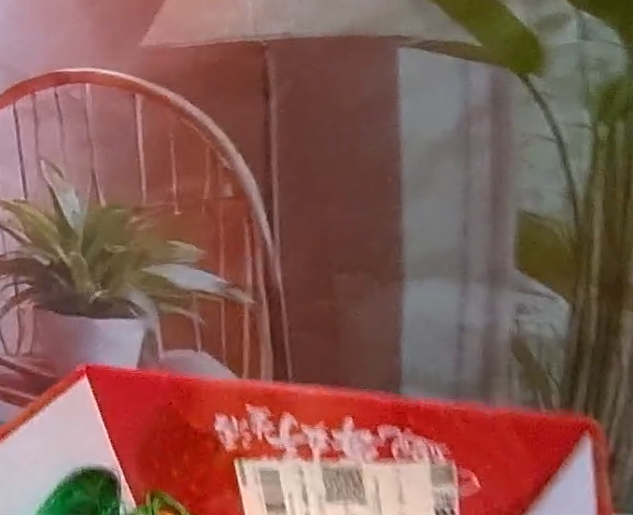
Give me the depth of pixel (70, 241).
about 67.8cm
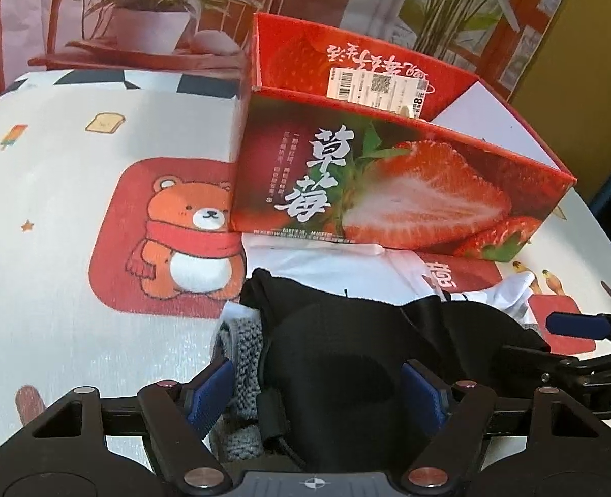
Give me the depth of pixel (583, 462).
about 5.0cm
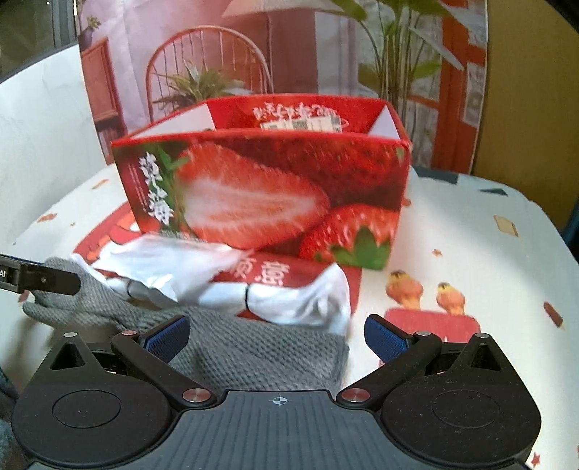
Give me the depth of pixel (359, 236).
about 23.1cm
